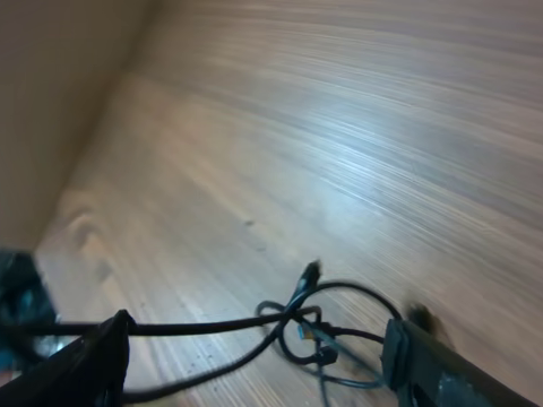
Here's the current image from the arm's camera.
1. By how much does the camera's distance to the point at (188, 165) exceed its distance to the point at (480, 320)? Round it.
The point at (188, 165) is 28 cm farther back.
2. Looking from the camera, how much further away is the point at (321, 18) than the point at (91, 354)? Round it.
41 cm, approximately.
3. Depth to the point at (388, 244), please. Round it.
37 cm or so.
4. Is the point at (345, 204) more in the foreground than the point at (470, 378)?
No
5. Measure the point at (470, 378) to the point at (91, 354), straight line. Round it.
I'd say 7 cm.
